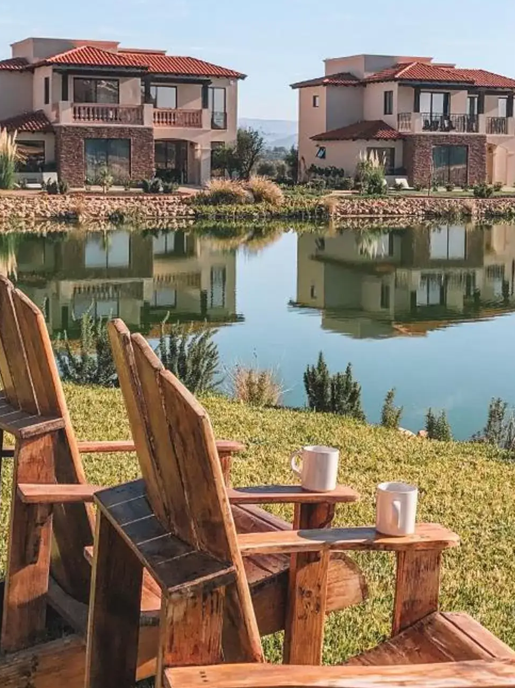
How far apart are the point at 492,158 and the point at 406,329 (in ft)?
108

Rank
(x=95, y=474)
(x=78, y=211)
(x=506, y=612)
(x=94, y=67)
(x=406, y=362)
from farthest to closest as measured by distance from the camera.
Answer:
1. (x=94, y=67)
2. (x=78, y=211)
3. (x=406, y=362)
4. (x=95, y=474)
5. (x=506, y=612)

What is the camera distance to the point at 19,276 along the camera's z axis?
20567mm

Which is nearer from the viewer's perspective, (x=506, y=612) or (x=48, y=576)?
(x=48, y=576)

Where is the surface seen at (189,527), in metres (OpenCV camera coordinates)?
(-0.14, 0.39, 2.25)

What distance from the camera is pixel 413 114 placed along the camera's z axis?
147ft

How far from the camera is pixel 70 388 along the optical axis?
8.87 m

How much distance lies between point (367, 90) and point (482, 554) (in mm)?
43979

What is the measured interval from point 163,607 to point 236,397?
7.96m

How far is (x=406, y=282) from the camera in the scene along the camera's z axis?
70.2 feet

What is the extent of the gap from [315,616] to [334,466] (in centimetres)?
51

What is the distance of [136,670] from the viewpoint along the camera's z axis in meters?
2.84

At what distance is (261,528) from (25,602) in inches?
32.0

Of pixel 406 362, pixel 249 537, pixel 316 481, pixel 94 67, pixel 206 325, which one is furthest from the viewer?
pixel 94 67

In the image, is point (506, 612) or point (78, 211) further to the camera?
point (78, 211)

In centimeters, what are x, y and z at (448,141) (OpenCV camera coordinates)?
(891, -943, 4501)

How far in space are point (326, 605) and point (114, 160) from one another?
3755cm

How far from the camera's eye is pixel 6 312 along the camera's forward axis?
3.49 m

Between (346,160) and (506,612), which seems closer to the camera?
(506,612)

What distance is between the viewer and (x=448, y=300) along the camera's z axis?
1896cm

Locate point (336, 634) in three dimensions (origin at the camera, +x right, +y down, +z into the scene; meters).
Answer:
(0.32, 1.15, 4.09)

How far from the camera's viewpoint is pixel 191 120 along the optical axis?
41.2 meters

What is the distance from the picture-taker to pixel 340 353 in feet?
43.8
